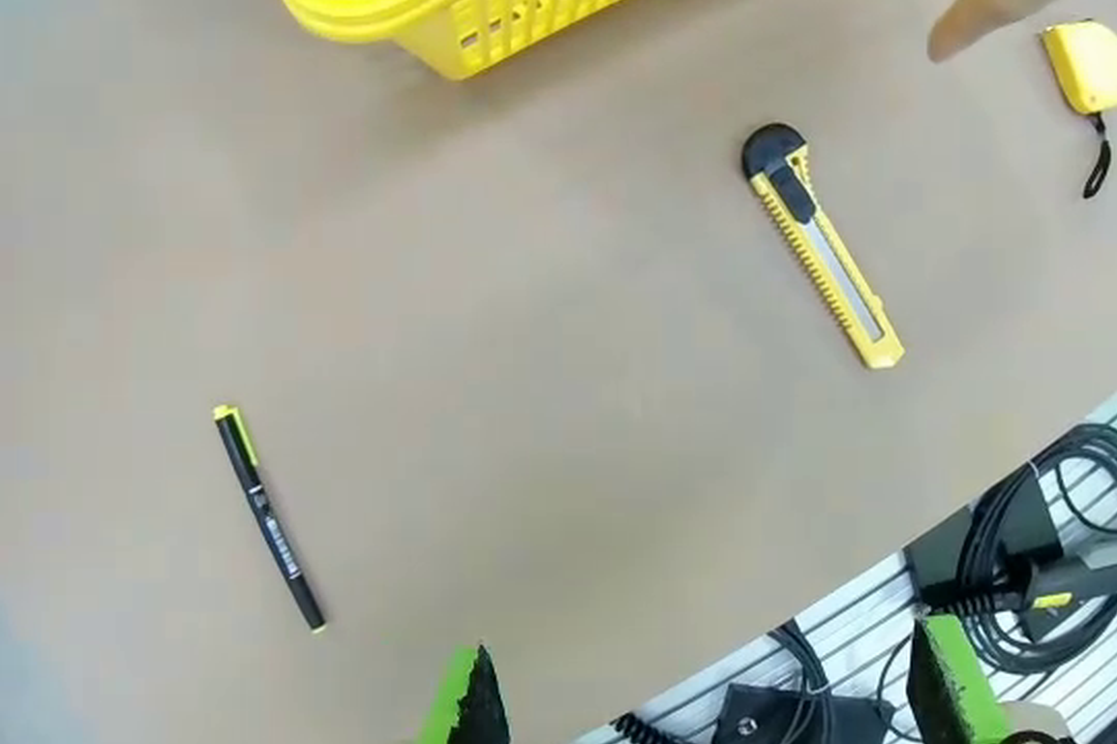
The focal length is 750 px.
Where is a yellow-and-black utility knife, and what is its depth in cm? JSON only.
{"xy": [824, 273], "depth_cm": 38.5}
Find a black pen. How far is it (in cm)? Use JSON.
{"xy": [269, 517], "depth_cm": 36.4}
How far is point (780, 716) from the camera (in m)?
0.566
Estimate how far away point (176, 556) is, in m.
0.364
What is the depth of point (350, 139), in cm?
34.9
